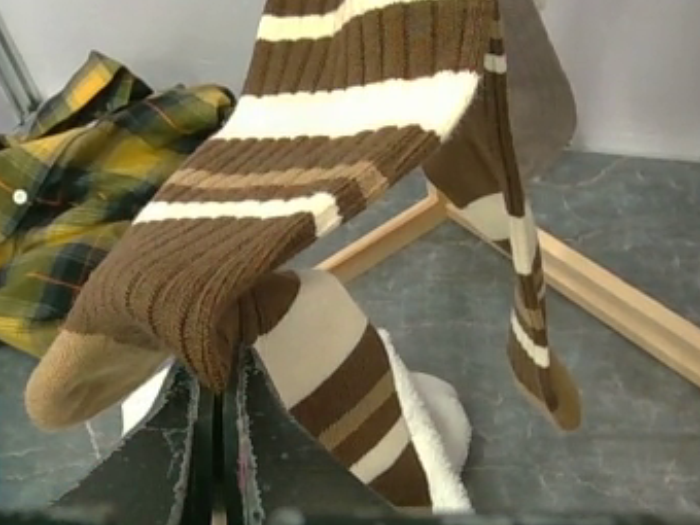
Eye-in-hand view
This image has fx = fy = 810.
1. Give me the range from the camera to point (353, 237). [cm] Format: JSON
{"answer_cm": 70.1}
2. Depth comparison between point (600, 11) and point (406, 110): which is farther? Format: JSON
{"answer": "point (600, 11)"}
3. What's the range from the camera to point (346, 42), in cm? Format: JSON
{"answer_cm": 17.2}
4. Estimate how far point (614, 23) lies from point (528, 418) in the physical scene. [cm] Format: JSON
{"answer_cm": 32.4}
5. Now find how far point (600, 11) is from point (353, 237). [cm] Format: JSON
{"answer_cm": 26.4}
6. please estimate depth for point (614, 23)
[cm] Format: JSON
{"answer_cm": 66.2}
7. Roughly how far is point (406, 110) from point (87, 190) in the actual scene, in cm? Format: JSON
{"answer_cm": 59.7}
